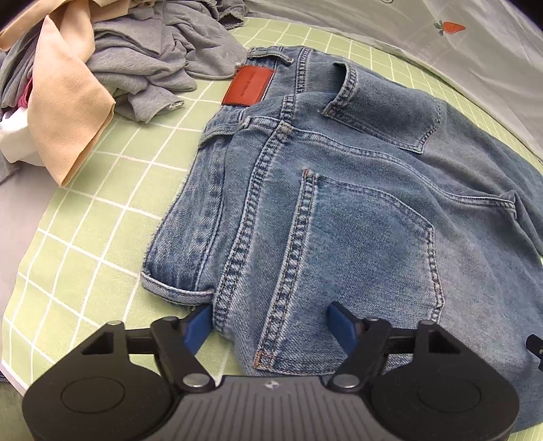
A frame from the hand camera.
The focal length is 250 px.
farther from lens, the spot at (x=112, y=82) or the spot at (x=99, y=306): the spot at (x=112, y=82)
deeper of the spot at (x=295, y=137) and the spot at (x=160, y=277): the spot at (x=295, y=137)
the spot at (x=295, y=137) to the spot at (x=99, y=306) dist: 0.19 metres
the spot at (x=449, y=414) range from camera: 0.04 metres
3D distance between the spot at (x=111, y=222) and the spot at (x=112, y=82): 0.14 metres
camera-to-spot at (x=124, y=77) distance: 0.18 metres
